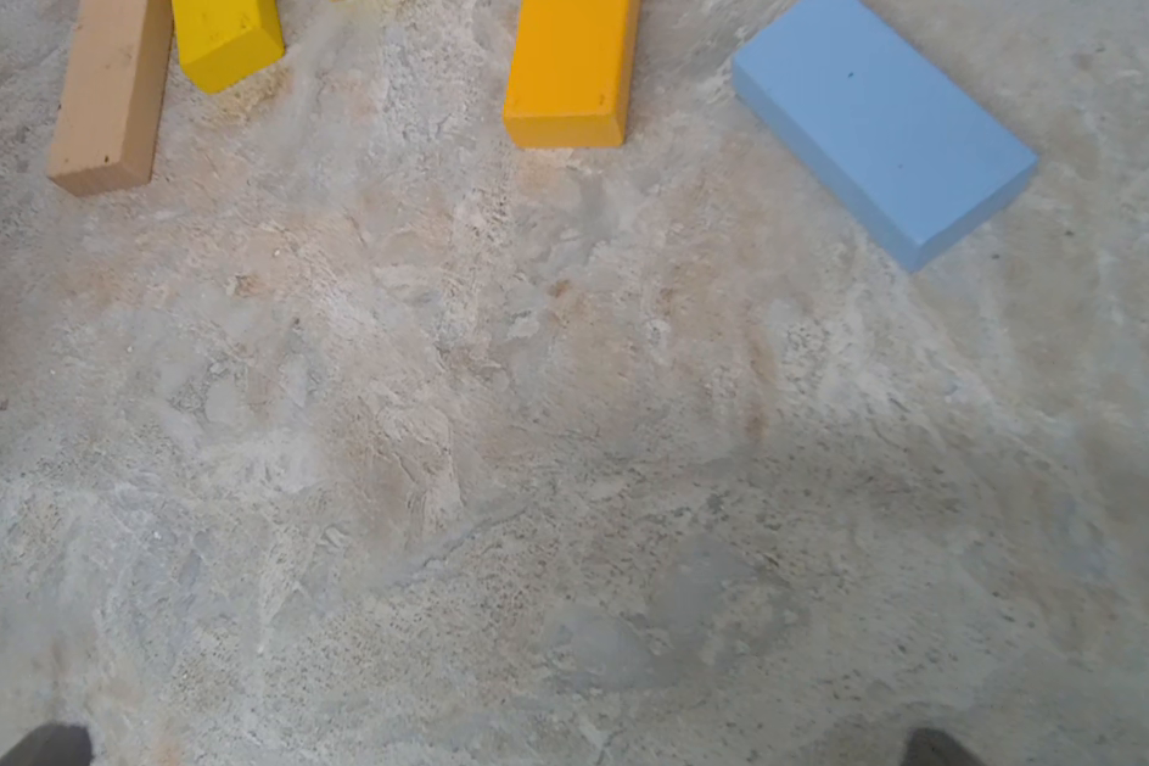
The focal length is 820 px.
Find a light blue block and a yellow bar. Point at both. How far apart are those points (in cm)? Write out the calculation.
Light blue block: pixel (887, 132), depth ≈ 17.5 cm
Yellow bar: pixel (562, 106), depth ≈ 20.6 cm
Gap across the image ≈ 6.8 cm
Depth gap = 20.6 - 17.5 = 3.1 cm
Total distance = √(gap across the image² + depth gap²) = √(6.8² + 3.1²) = 7.5 cm
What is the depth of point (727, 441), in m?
0.181
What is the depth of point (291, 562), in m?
0.206
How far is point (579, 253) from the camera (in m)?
0.207
